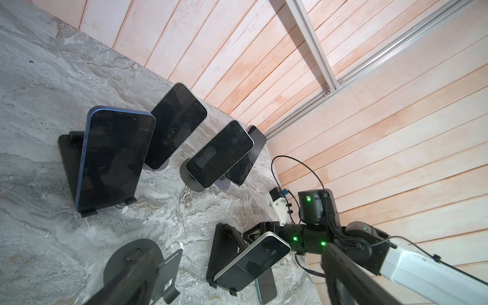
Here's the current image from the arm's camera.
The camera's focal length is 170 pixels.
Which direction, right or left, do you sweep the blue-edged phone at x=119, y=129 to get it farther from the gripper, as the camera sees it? Left.
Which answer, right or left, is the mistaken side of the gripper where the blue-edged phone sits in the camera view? Right.
